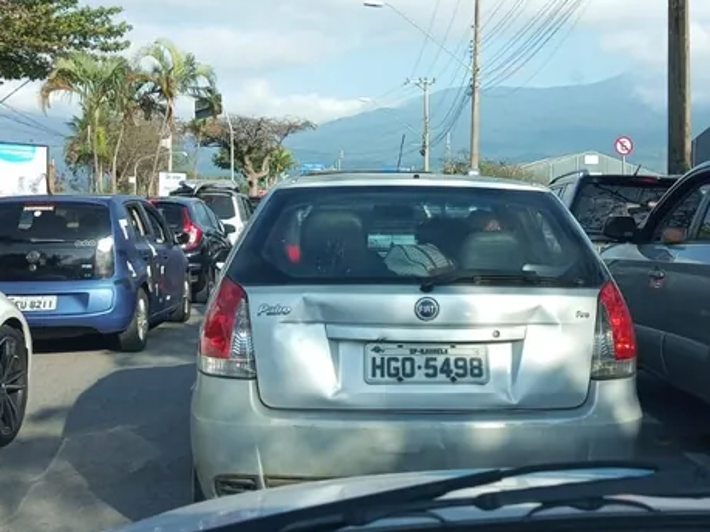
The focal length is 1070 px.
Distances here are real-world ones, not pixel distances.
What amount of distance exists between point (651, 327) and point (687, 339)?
0.71m

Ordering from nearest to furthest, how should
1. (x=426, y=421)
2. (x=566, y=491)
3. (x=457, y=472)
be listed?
(x=566, y=491) → (x=457, y=472) → (x=426, y=421)

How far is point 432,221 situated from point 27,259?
621cm

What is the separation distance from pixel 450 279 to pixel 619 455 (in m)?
0.95

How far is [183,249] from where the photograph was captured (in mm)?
13464

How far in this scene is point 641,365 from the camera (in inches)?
287

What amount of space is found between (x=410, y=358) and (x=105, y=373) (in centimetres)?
591

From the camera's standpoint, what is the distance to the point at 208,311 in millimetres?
4418

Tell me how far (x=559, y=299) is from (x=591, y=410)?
0.45 metres

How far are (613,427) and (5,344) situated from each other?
4107 mm

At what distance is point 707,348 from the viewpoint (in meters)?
5.90

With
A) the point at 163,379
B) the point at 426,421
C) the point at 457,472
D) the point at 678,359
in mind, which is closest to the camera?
the point at 457,472

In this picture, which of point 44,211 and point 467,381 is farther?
point 44,211

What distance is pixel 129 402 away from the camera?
809cm

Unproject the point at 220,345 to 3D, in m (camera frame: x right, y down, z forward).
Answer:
(-0.52, 0.31, 4.21)

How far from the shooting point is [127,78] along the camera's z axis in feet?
164

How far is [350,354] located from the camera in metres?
4.09

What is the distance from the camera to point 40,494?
571cm

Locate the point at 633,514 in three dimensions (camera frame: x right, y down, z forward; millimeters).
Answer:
(575, 513, 2201)

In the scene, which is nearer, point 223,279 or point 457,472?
point 457,472

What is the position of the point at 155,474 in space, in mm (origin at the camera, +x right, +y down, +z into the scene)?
(-1096, 1145, 6012)

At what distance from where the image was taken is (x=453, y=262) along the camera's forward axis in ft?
14.6

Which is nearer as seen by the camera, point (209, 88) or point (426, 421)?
point (426, 421)
